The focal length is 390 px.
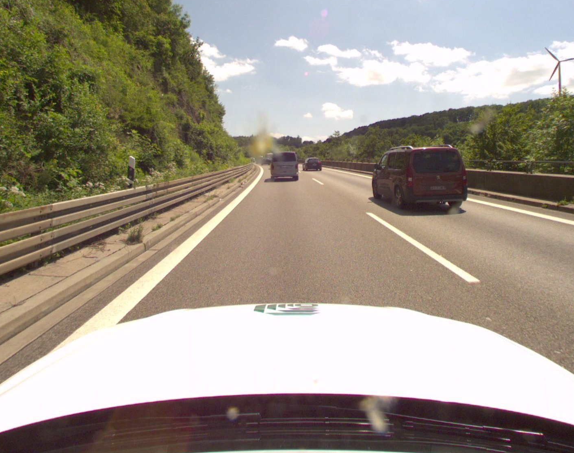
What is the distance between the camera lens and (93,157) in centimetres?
996

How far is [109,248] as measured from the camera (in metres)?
6.37

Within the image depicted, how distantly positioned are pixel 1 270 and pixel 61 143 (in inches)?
241

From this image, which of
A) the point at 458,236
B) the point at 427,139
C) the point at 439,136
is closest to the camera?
the point at 458,236

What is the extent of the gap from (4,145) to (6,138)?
255mm

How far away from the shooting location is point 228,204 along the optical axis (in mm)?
13280

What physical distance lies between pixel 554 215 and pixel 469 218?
6.75 feet

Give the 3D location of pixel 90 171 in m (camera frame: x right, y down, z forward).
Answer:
(-5.07, -1.40, 9.97)

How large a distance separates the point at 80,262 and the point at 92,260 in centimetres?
17

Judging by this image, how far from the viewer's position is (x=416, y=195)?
1032cm

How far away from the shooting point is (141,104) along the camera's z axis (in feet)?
58.6

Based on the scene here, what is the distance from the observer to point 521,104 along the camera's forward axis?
1004 inches

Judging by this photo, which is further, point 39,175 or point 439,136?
point 439,136

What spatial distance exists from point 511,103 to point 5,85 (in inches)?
1108

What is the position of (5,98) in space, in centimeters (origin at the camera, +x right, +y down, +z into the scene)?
(-630, -281, 834)

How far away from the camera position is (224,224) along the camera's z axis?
9233 mm

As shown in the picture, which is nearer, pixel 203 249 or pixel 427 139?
pixel 203 249

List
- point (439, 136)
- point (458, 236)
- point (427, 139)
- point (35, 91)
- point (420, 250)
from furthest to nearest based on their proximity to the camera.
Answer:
point (427, 139) > point (439, 136) > point (35, 91) > point (458, 236) > point (420, 250)

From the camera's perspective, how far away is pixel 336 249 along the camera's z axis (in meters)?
6.67

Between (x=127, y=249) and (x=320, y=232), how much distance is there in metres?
3.62

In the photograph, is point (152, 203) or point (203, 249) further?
point (152, 203)

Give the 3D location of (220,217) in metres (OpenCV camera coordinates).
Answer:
(-1.75, -0.27, 10.49)

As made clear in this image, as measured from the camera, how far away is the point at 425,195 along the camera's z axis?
10.4 metres
